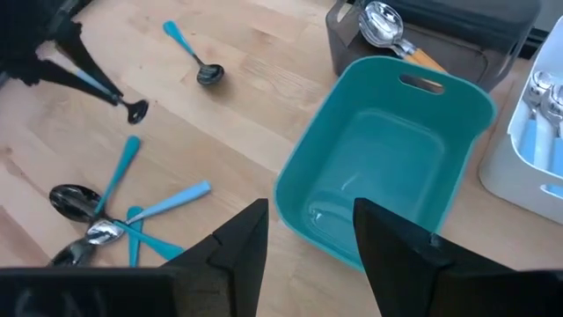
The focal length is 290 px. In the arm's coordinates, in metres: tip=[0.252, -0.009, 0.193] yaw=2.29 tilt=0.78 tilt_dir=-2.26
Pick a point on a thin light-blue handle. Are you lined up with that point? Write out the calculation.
Thin light-blue handle: at (192, 193)
Spot straight below the gripper: (322, 248)
Gap right in the image: about -0.154 m
Gap up in the image: about 0.073 m
Image right, in the arm's axes = (cos(yaw), sin(yaw)) = (cos(2.29), sin(2.29)) = (-0.659, 0.752)
Image up, in the arm's axes = (-sin(yaw), cos(yaw)) = (-0.752, -0.659)
Move = gap right * image right + gap up * image up = -0.154 * (-0.659, 0.752) + 0.073 * (-0.752, -0.659) = (0.047, -0.164) m
Target = tip + move = (0.252, -0.009) + (0.047, -0.164) = (0.299, -0.173) m
Length of the move = sqrt(0.047^2 + (-0.164)^2) = 0.171 m
Lined up (within 0.02 m)? 0.171 >= 0.02, so no
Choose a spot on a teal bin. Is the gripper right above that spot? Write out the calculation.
Teal bin: at (382, 151)
Spot straight below the gripper: (322, 248)
Gap right in the image: about 0.074 m
Gap up in the image: about 0.116 m
Image right, in the arm's axes = (cos(yaw), sin(yaw)) = (cos(2.29), sin(2.29)) = (-0.659, 0.752)
Image up, in the arm's axes = (-sin(yaw), cos(yaw)) = (-0.752, -0.659)
Move = gap right * image right + gap up * image up = 0.074 * (-0.659, 0.752) + 0.116 * (-0.752, -0.659) = (-0.136, -0.021) m
Target = tip + move = (0.252, -0.009) + (-0.136, -0.021) = (0.116, -0.030) m
Length of the move = sqrt((-0.136)^2 + (-0.021)^2) = 0.138 m
Lined up (within 0.02 m)? 0.138 >= 0.02, so no
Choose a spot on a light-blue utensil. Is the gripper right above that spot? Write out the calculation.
Light-blue utensil: at (135, 210)
Spot straight below the gripper: (322, 248)
Gap right in the image: about -0.228 m
Gap up in the image: about 0.056 m
Image right, in the arm's axes = (cos(yaw), sin(yaw)) = (cos(2.29), sin(2.29)) = (-0.659, 0.752)
Image up, in the arm's axes = (-sin(yaw), cos(yaw)) = (-0.752, -0.659)
Move = gap right * image right + gap up * image up = -0.228 * (-0.659, 0.752) + 0.056 * (-0.752, -0.659) = (0.108, -0.208) m
Target = tip + move = (0.252, -0.009) + (0.108, -0.208) = (0.360, -0.217) m
Length of the move = sqrt(0.108^2 + (-0.208)^2) = 0.234 m
Lined up (within 0.02 m)? 0.234 >= 0.02, so no
